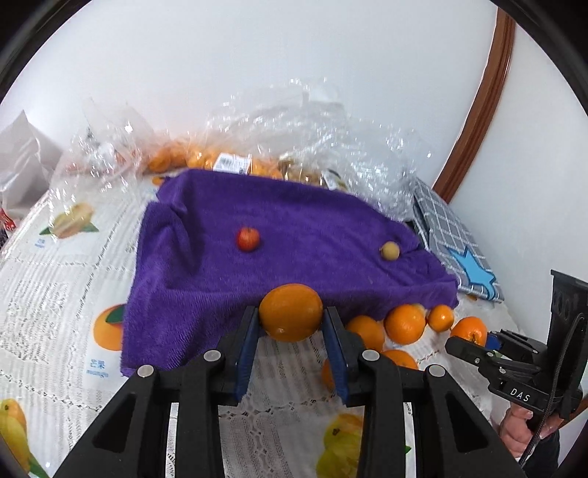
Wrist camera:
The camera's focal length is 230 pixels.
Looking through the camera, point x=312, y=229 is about 288 mm away.
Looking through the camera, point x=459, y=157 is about 509 mm away.
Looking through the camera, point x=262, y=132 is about 363 mm away.
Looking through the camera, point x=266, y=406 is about 116 mm away.
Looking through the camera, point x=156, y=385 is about 59 mm away.
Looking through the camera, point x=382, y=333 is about 159 mm away.
